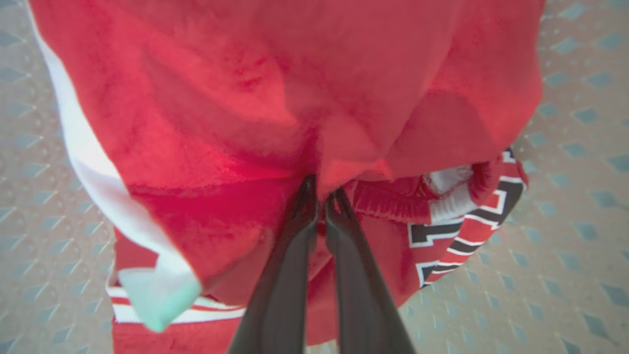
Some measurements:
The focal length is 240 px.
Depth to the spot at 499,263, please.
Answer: I'd say 21.7 cm.
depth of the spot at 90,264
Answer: That's 21.9 cm.
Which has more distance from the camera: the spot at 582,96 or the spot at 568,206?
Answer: The spot at 568,206 is farther.
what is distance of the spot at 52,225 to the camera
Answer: Somewhere near 20.4 cm.
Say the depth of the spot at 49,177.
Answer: The camera is 18.9 cm from the spot at 49,177.
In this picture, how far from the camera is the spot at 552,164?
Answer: It's roughly 18.5 cm from the lens.
